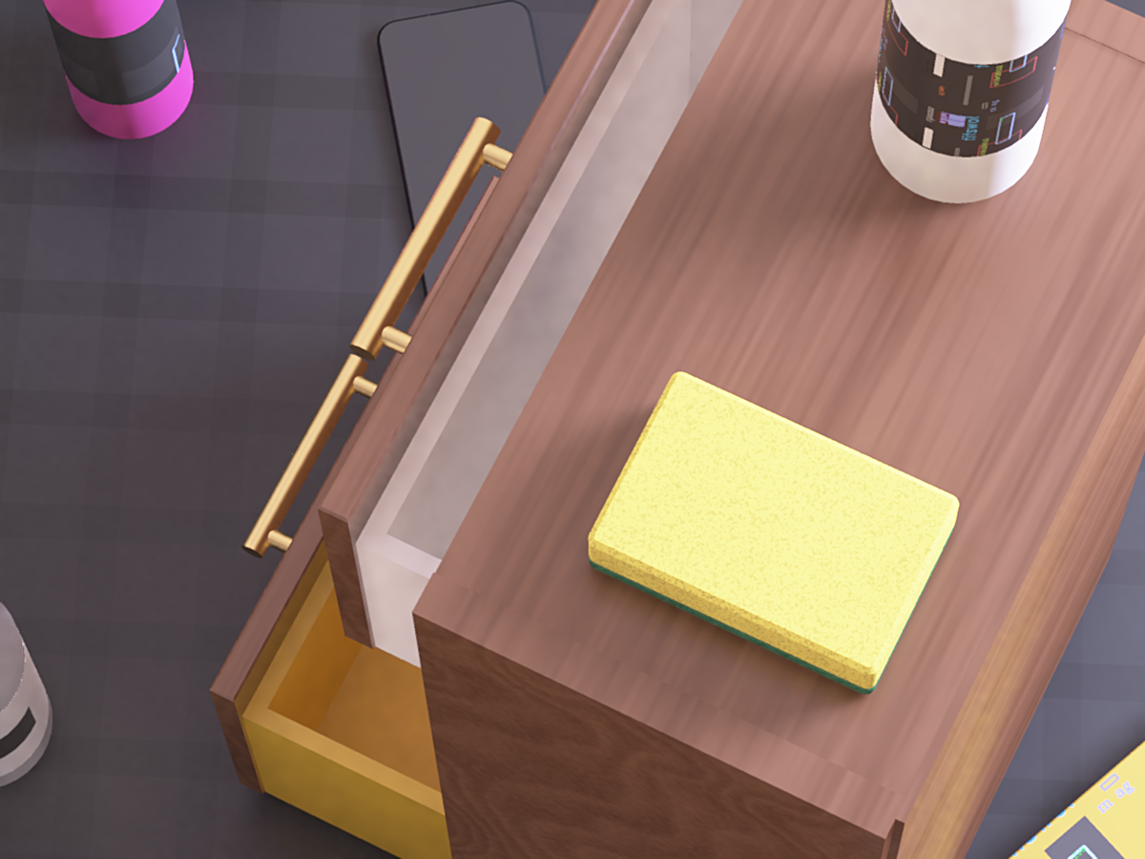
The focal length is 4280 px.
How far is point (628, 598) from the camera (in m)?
1.451
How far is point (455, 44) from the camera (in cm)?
209.0
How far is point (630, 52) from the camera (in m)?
1.572
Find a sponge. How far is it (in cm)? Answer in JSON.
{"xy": [772, 533], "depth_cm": 143.1}
